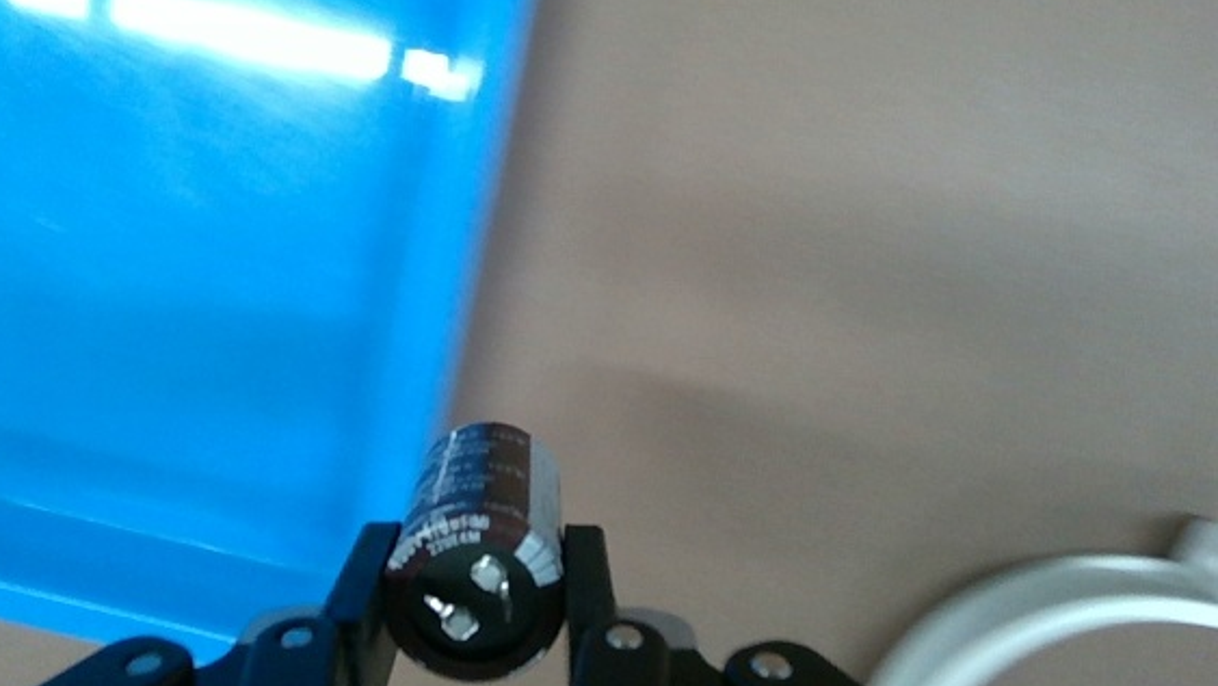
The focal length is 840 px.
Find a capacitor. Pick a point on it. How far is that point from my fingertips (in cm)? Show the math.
Where the fingertips would meet: pixel (479, 603), depth ≈ 16.4 cm
Capacitor: pixel (474, 568), depth ≈ 13.5 cm
Ahead = object depth − fingertip depth = 13.5 − 16.4 = -2.9 cm
Right of the fingertips ≈ 0.1 cm
Down from the fingertips ≈ -1.7 cm
Total distance = √(ahead² + right² + down²) = √((-2.9)² + 0.1² + (-1.7)²) = 3.4 cm
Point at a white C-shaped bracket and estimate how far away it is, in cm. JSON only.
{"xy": [1037, 607], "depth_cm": 26.4}
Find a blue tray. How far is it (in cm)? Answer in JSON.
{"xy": [182, 22], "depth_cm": 26.1}
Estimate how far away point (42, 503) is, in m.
0.291
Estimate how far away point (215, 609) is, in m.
0.275
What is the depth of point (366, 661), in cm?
12.8
